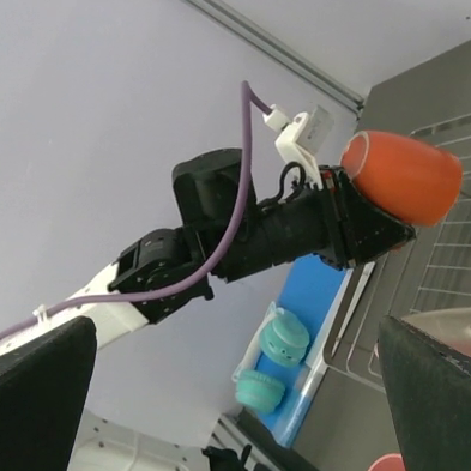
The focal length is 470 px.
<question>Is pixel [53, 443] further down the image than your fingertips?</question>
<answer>yes</answer>
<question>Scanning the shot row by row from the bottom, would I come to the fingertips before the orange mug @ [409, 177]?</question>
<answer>yes</answer>
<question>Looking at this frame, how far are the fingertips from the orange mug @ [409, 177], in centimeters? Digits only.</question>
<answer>34.8</answer>
